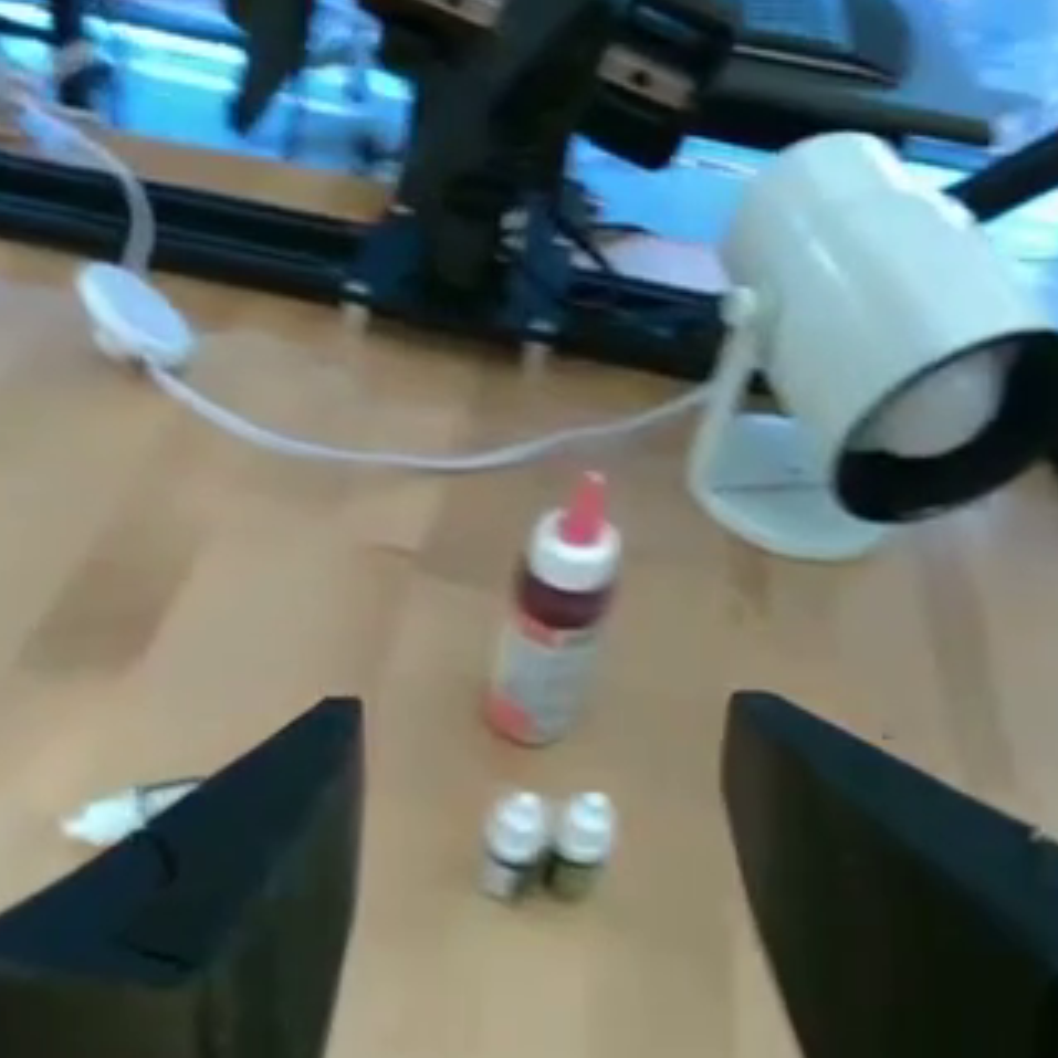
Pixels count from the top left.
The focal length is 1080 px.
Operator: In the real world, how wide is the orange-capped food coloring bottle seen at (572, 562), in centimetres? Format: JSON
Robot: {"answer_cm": 3.1}
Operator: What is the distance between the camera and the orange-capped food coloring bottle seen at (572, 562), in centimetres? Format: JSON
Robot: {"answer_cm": 36.4}
